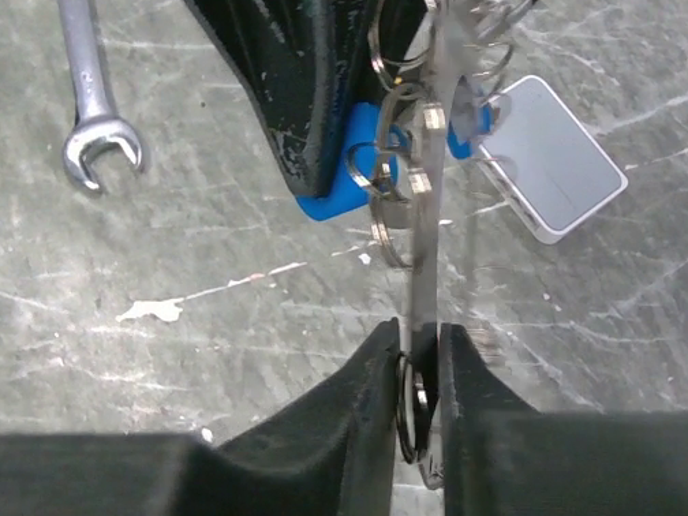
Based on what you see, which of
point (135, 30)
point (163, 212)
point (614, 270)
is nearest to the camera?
point (614, 270)

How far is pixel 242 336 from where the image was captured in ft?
1.25

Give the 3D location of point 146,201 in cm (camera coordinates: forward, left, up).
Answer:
(40.9, 12.5, 3.6)

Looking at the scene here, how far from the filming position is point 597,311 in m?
0.37

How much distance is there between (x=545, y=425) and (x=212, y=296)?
0.37m

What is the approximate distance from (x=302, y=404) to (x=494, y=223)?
32.0cm

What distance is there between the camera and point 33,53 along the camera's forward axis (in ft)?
1.45

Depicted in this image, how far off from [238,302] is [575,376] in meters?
0.22

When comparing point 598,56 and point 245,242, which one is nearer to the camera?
point 245,242

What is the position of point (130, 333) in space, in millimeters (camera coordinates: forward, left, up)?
(386, 128, -46)

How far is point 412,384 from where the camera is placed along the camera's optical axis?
12.9cm

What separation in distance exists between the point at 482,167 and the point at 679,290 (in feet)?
0.52

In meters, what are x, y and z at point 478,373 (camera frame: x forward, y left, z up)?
(0.104, -0.024, -0.021)

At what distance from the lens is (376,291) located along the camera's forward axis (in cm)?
38.5

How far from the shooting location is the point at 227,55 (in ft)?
0.47

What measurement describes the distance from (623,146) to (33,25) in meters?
0.42

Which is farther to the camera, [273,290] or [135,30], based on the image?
[135,30]

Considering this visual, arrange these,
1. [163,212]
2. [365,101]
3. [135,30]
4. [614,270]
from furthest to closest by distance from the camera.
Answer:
1. [135,30]
2. [163,212]
3. [614,270]
4. [365,101]

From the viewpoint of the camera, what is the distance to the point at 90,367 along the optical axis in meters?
0.38

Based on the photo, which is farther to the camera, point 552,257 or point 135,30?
point 135,30

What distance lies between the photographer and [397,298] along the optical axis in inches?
15.08

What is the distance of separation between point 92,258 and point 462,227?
235 mm

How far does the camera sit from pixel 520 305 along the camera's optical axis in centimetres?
37.7
